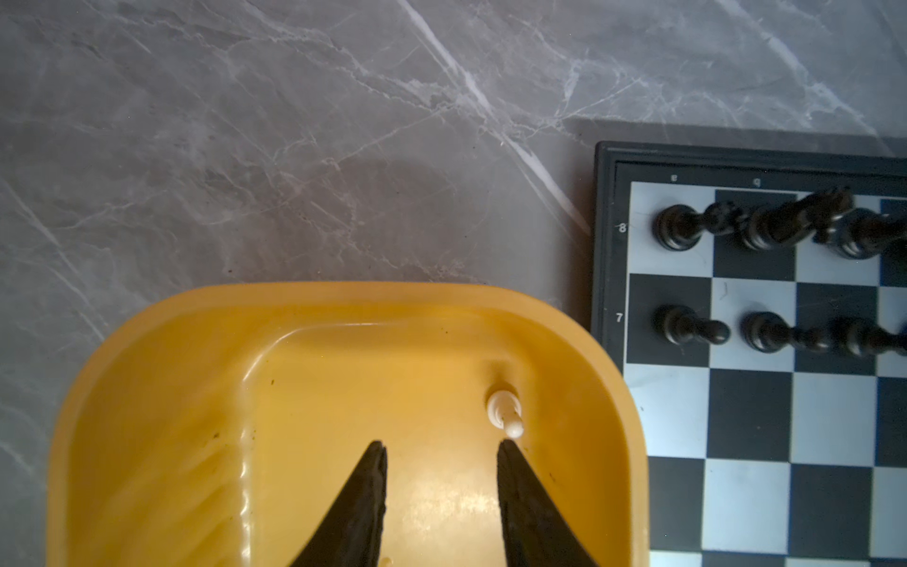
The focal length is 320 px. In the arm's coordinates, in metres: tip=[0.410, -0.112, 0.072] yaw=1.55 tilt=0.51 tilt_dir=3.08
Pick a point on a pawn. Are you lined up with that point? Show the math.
Pawn: at (678, 323)
Going straight down, the gripper lands at: (438, 400)
Error right in the picture ≈ 0.094 m
Error up in the picture ≈ 0.035 m
Picture right, in the arm's axes = (cos(yaw), sin(yaw)) = (cos(1.55), sin(1.55)) = (0.021, 1.000)
Picture up, in the arm's axes = (-sin(yaw), cos(yaw)) = (-1.000, 0.021)
Move = error right × picture right + error up × picture up = 0.094 × (0.021, 1.000) + 0.035 × (-1.000, 0.021) = (-0.033, 0.095) m
Goal = tip + move = (0.410, -0.112) + (-0.033, 0.095) = (0.377, -0.017) m
Length of the move = √((-0.033)² + 0.095²) = 0.101 m
Lined up (within 0.02 m)? 0.101 ≥ 0.02, so no
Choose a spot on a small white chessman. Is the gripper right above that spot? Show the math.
Small white chessman: at (505, 410)
Going straight down, the gripper lands at: (438, 400)
Error right in the picture ≈ 0.030 m
Error up in the picture ≈ -0.002 m
Picture right, in the arm's axes = (cos(yaw), sin(yaw)) = (cos(1.55), sin(1.55)) = (0.021, 1.000)
Picture up, in the arm's axes = (-sin(yaw), cos(yaw)) = (-1.000, 0.021)
Move = error right × picture right + error up × picture up = 0.030 × (0.021, 1.000) + (-0.002) × (-1.000, 0.021) = (0.003, 0.030) m
Goal = tip + move = (0.410, -0.112) + (0.003, 0.030) = (0.413, -0.082) m
Length of the move = √(0.003² + 0.030²) = 0.030 m
Lined up (within 0.02 m)? 0.030 ≥ 0.02, so no
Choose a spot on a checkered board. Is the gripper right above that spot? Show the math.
Checkered board: at (776, 435)
Going straight down, the gripper lands at: (438, 400)
Error right in the picture ≈ 0.141 m
Error up in the picture ≈ -0.010 m
Picture right, in the arm's axes = (cos(yaw), sin(yaw)) = (cos(1.55), sin(1.55)) = (0.021, 1.000)
Picture up, in the arm's axes = (-sin(yaw), cos(yaw)) = (-1.000, 0.021)
Move = error right × picture right + error up × picture up = 0.141 × (0.021, 1.000) + (-0.010) × (-1.000, 0.021) = (0.013, 0.141) m
Goal = tip + move = (0.410, -0.112) + (0.013, 0.141) = (0.423, 0.029) m
Length of the move = √(0.013² + 0.141²) = 0.142 m
Lined up (within 0.02 m)? 0.142 ≥ 0.02, so no
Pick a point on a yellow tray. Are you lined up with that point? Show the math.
Yellow tray: at (228, 406)
Going straight down, the gripper lands at: (438, 400)
Error right in the picture ≈ -0.093 m
Error up in the picture ≈ 0.000 m
Picture right, in the arm's axes = (cos(yaw), sin(yaw)) = (cos(1.55), sin(1.55)) = (0.021, 1.000)
Picture up, in the arm's axes = (-sin(yaw), cos(yaw)) = (-1.000, 0.021)
Move = error right × picture right + error up × picture up = -0.093 × (0.021, 1.000) + 0.000 × (-1.000, 0.021) = (-0.002, -0.093) m
Goal = tip + move = (0.410, -0.112) + (-0.002, -0.093) = (0.408, -0.205) m
Length of the move = √((-0.002)² + (-0.093)²) = 0.093 m
Lined up (within 0.02 m)? 0.093 ≥ 0.02, so no
